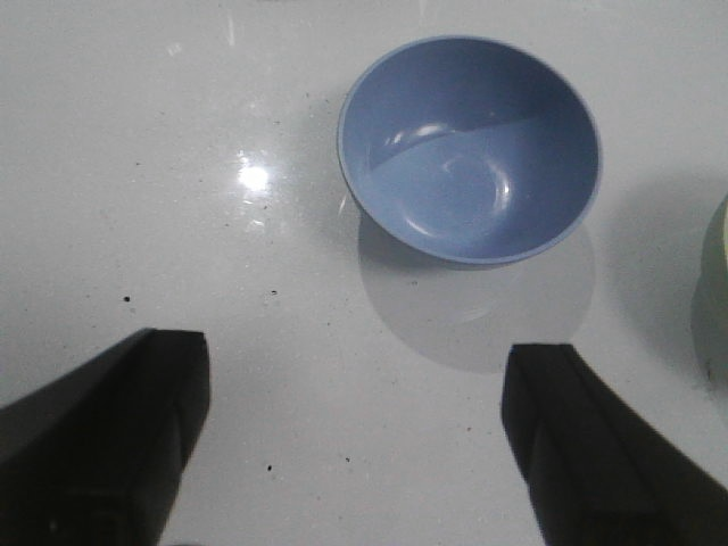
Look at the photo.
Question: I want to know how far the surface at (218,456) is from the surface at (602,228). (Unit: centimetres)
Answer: 24.3

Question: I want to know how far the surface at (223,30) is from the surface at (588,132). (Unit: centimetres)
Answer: 23.9

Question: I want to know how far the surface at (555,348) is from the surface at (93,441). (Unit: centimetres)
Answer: 7.8

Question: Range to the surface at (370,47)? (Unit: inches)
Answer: 14.6

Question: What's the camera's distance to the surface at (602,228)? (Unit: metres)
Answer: 0.325

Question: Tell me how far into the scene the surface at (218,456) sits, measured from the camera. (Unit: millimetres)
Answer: 271

